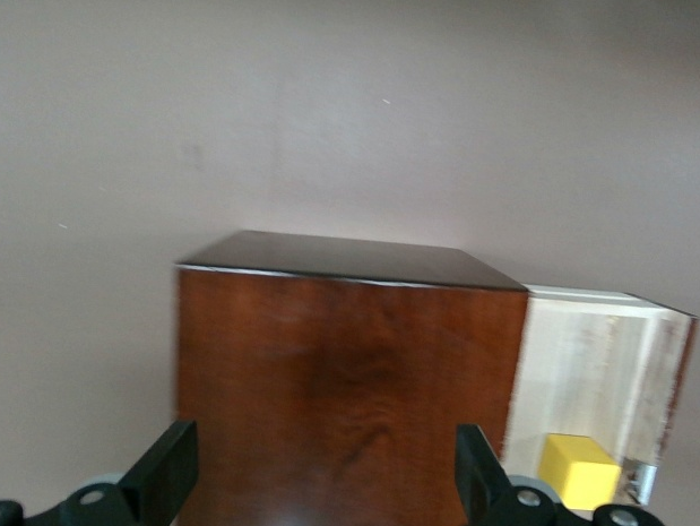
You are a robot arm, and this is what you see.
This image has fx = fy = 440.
How much distance lies between point 604,451 and the box seen at 352,374, point to point?
Taking depth into account, point 604,451 and the box seen at 352,374 are 28.5 cm apart.
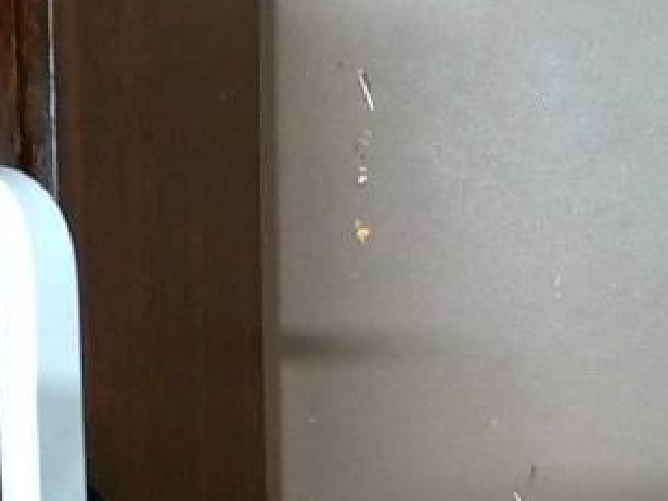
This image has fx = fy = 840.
How much distance lies between the white handle seen at 44,443 and point 246,458, point to point?
Taking depth into account, the white handle seen at 44,443 and point 246,458 are 13.7 cm apart.
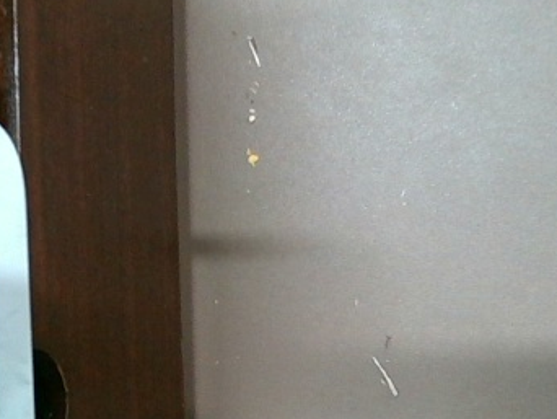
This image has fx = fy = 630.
How much distance lies between point 543,292 and point 194,62, point to point?
Taking depth into account, point 543,292 and point 194,62 are 16.4 cm apart.
